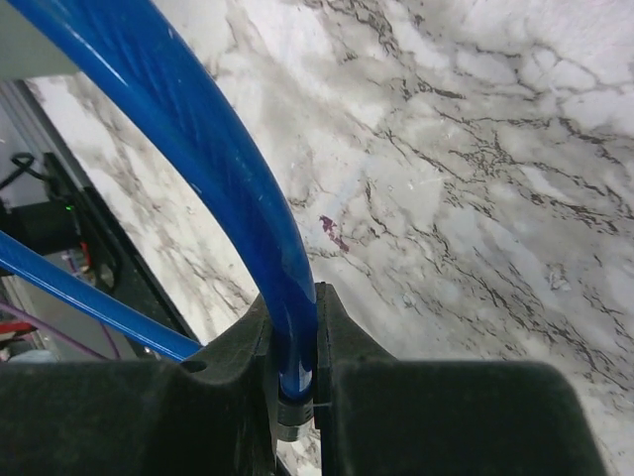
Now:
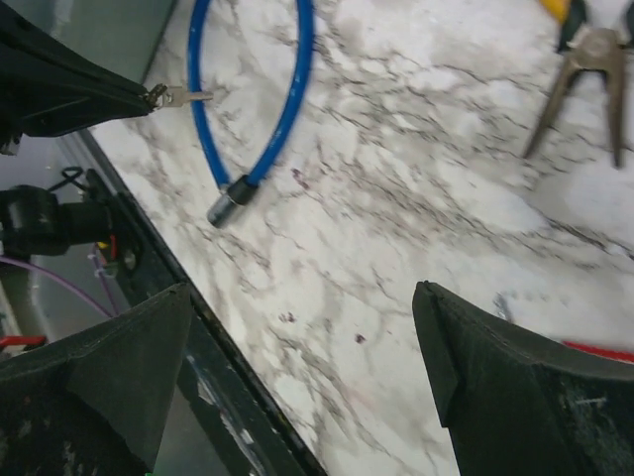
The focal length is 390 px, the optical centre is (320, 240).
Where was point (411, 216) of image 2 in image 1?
[536, 341]
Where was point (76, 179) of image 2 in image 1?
[32, 168]
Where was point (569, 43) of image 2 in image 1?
out of view
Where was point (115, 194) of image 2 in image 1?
[81, 189]
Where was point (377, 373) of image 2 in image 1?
out of view
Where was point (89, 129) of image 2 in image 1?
[37, 99]
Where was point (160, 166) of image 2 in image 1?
[130, 167]
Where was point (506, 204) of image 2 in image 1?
out of view
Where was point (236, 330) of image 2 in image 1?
hidden
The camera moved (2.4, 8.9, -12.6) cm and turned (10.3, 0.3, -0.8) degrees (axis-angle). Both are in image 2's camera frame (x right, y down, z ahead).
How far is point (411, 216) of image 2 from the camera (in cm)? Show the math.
Same point in image 1: (536, 341)
Lens distortion: small
Without the rotation = (536, 341) rotated by (-10.3, -0.3, 0.8) degrees = (546, 423)
Parallax in y = 423 − 216 = 207 px
Pixels from centre = 423 − 240 = 183 px
Depth = (focal length × move down − pixels from centre × move ahead) / parallax = (390 × 8.9 − 183 × (-12.6)) / 207 = (3471 − (-2305.8)) / 207 = 5776.8 / 207 = 27.9 cm
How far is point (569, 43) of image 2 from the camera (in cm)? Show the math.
Same point in image 1: out of view, so can't triangulate
Depth ≈ 19.7 cm
